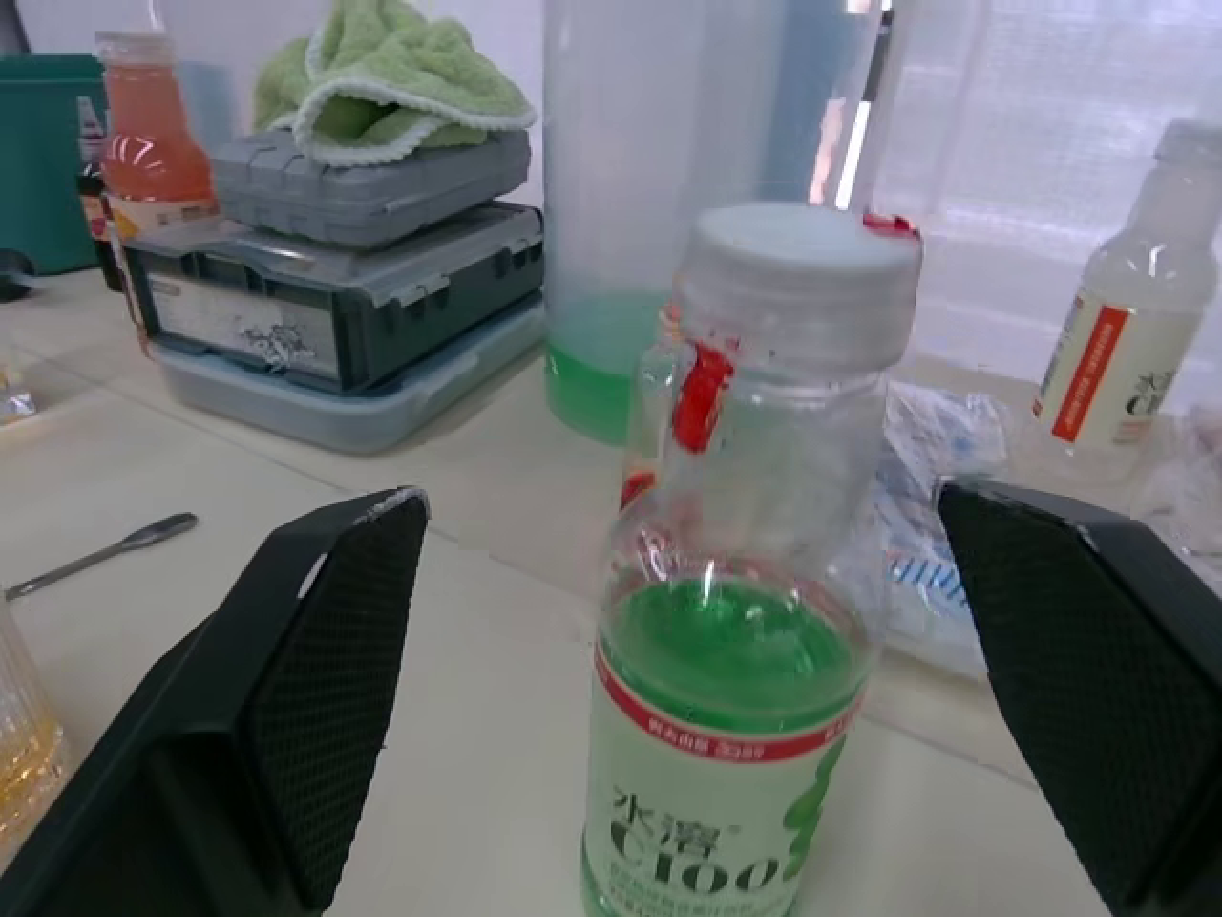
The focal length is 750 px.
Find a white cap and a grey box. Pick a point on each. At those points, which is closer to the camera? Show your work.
White cap: pixel (808, 287), depth ≈ 10.4 cm
Grey box: pixel (273, 190), depth ≈ 42.9 cm
Comparison: 10.4 < 42.9
Closer: white cap
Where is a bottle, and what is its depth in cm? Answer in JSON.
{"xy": [745, 600], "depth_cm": 13.2}
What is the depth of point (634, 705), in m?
0.149
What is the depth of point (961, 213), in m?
0.639
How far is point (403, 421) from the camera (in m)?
0.418
